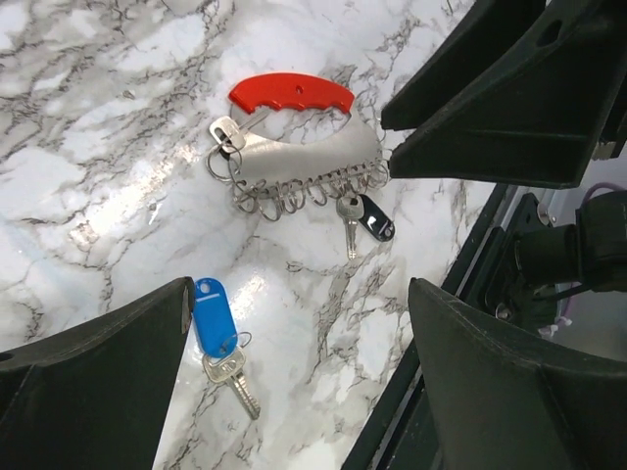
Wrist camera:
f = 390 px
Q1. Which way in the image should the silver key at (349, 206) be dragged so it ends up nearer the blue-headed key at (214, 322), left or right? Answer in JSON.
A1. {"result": "left"}

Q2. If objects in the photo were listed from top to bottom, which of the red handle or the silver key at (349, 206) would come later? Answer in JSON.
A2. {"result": "the silver key"}

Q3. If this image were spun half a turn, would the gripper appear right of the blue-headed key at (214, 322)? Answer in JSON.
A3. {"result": "no"}

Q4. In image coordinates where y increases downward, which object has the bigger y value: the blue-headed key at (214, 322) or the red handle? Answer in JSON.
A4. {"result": "the blue-headed key"}

